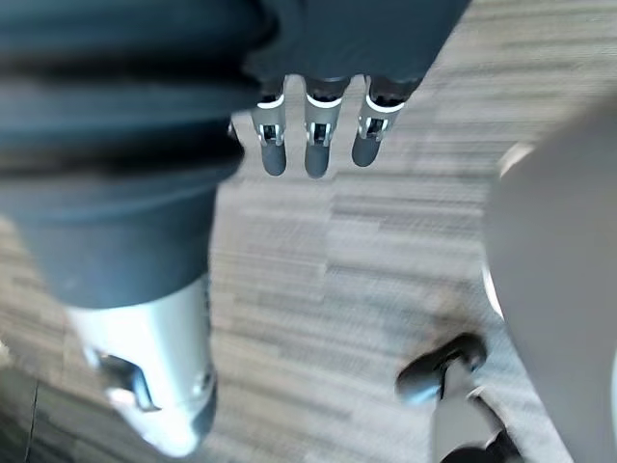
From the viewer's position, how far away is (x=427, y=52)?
2.84 inches

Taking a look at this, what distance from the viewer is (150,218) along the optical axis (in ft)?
0.207

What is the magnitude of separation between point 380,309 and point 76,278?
0.597 meters

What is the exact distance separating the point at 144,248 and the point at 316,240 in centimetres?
57.6

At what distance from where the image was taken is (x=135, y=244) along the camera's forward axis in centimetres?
6.6

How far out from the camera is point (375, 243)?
616 mm

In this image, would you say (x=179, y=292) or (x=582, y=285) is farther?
(x=582, y=285)

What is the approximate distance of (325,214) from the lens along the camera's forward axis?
63.4 cm

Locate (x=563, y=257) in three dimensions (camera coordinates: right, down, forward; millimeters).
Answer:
(140, 7, 154)

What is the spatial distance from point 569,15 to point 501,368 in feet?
2.165

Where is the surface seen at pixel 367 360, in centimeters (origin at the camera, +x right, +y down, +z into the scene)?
(14.0, 24.5, 60.9)

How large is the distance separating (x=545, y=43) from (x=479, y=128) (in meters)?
0.189

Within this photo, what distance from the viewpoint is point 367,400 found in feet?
1.978

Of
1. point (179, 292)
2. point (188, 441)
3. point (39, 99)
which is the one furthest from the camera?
point (188, 441)

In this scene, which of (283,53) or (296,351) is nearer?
(283,53)

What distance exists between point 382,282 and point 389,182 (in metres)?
0.206

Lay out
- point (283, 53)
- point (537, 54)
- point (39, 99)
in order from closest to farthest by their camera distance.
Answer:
point (39, 99) → point (283, 53) → point (537, 54)

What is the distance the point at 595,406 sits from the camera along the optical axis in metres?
0.136

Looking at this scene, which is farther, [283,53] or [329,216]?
[329,216]

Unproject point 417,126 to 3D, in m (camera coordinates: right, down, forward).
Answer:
(0.235, -0.233, 0.584)

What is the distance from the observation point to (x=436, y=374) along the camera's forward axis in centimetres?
49.9

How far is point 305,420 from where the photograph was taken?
64.5 centimetres

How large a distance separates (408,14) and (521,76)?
664 mm
